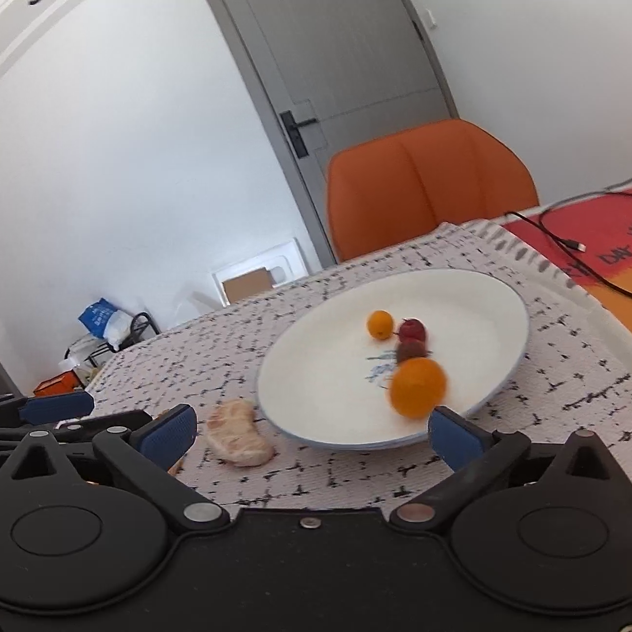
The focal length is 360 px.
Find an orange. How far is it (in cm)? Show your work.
Position in the image: (417, 389)
Edges: (400, 414), (434, 361)
Size in pixels = √((434 - 400)² + (414 - 361)²) = 63 px
Actual size ≈ 3.8 cm
Depth = focal length · actual size / size in pixels = 360 · 3.8 / 63 = 21.7 cm
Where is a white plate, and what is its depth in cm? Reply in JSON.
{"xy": [323, 380], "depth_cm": 29.6}
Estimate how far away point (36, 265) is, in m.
1.798
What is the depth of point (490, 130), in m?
1.196
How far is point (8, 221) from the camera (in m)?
1.654
